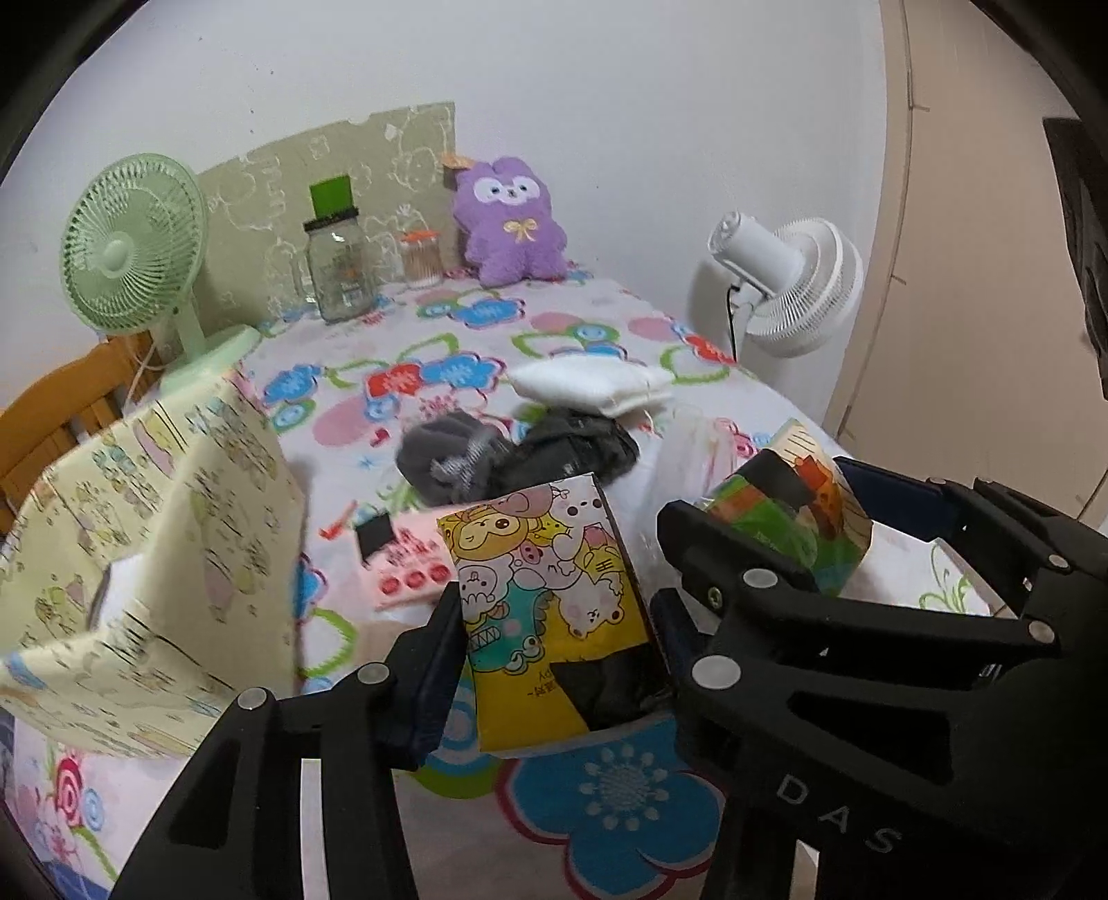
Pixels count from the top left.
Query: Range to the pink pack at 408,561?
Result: about 16.9cm
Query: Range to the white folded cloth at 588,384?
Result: about 21.4cm
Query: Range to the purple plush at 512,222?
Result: about 47.3cm
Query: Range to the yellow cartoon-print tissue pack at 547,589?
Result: about 10.4cm
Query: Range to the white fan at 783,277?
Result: about 59.6cm
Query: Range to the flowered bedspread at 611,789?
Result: about 12.3cm
